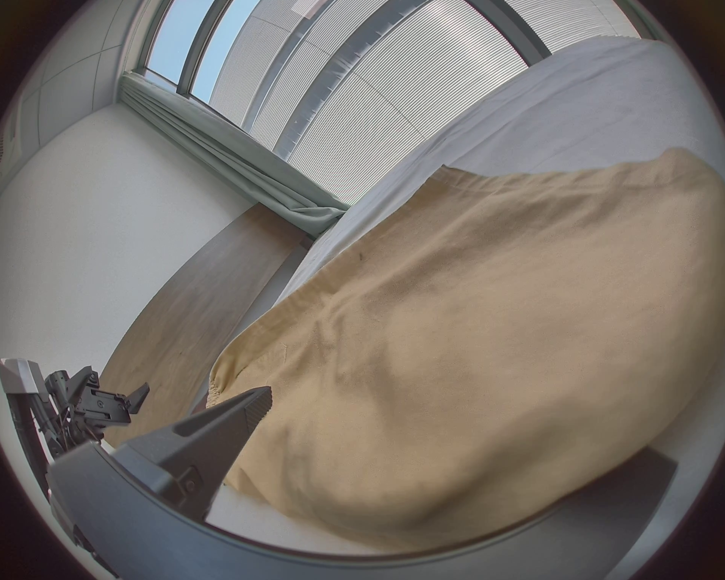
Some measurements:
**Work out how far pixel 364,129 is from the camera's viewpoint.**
Pixel 364,129 sits about 80.6cm away.

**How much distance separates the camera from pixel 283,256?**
Looks like 109.3cm.

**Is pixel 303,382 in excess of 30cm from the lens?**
no

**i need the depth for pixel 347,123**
Around 79.5cm.

